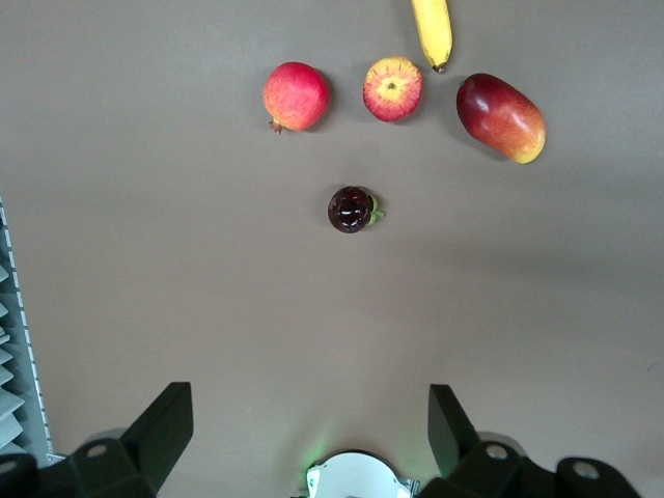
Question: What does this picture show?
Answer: Several pieces of fruit are spread out on a plain grey surface, with black gripper parts visible along the bottom edge.

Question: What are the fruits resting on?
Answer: The fruits are resting on a plain grey surface.

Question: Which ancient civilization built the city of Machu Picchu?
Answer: Machu Picchu was built by the Inca civilization.

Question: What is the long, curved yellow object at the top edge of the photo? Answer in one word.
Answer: Banana

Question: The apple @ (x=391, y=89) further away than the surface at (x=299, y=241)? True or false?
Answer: false

